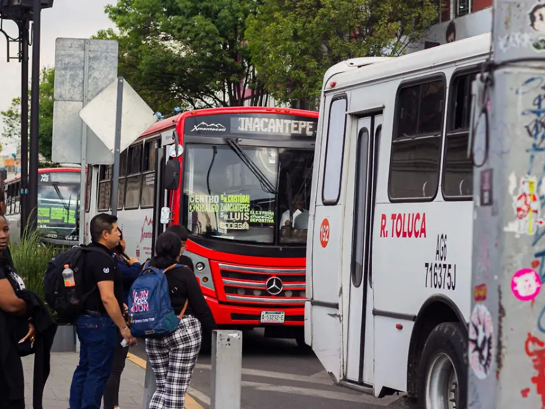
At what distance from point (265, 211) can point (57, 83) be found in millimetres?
3467

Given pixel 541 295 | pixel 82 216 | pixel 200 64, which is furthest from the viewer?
pixel 200 64

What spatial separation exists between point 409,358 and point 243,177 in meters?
6.57

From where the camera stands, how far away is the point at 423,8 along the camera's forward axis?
29466mm

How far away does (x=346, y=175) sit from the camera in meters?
9.69

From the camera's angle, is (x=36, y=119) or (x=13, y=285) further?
(x=36, y=119)

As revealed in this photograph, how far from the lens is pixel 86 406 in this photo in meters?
7.73

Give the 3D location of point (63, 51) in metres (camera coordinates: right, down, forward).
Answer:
(-2.46, -1.80, 12.40)

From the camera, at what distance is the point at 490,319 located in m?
3.31

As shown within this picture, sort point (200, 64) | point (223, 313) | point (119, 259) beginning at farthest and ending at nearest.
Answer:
point (200, 64)
point (223, 313)
point (119, 259)

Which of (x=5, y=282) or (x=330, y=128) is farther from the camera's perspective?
(x=330, y=128)

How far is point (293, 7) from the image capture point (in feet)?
99.1

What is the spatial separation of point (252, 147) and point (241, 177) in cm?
46

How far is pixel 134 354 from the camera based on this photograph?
13.8 metres

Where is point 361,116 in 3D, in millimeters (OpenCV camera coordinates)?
(819, -816, 9657)

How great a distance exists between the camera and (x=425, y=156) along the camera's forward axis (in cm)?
835

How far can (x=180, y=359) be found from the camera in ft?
24.5

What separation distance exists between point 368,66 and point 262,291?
5.22 meters

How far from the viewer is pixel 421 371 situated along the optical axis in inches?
311

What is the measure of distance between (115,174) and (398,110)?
316cm

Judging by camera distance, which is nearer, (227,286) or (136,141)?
(227,286)

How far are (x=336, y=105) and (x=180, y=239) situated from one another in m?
2.99

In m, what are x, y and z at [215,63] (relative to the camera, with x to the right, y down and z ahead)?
(-2.18, -5.37, 40.00)
